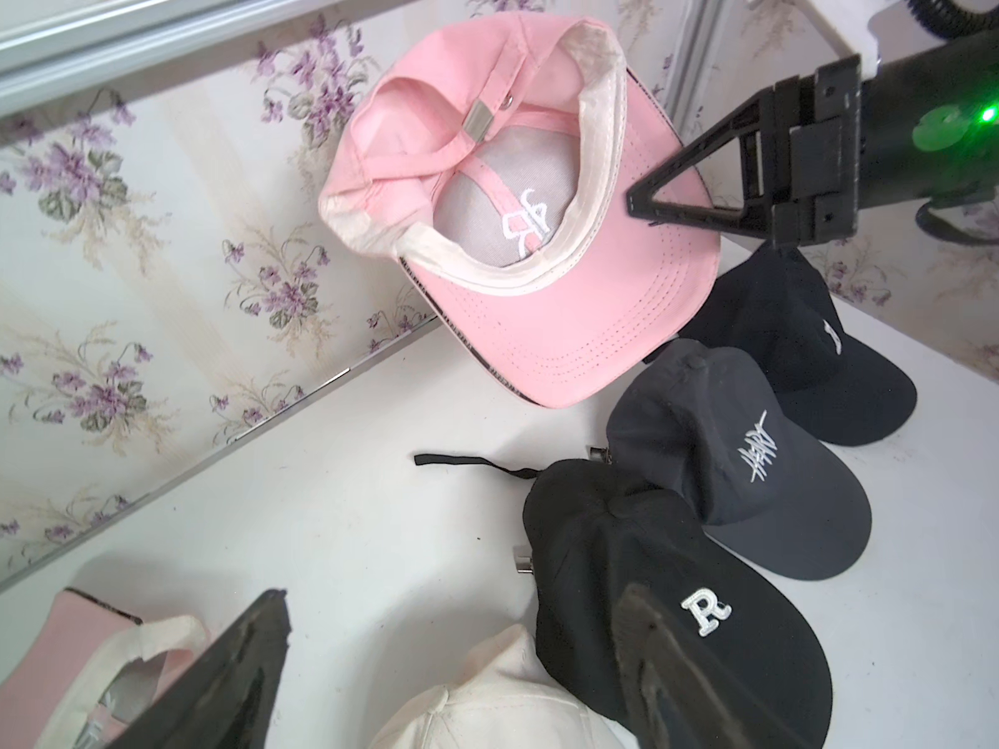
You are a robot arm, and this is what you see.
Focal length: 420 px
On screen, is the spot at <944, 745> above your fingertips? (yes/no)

No

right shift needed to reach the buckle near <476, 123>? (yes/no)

Yes

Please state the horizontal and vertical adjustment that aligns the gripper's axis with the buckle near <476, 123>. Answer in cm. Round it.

2 centimeters right; 10 centimeters up

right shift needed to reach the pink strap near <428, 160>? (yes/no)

No

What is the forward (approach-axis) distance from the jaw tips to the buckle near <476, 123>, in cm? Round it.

~28 centimeters

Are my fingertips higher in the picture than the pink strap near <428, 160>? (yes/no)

No

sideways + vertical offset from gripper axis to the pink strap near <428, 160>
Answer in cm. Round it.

2 centimeters left; 8 centimeters up

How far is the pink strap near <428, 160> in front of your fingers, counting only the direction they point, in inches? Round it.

~10 inches

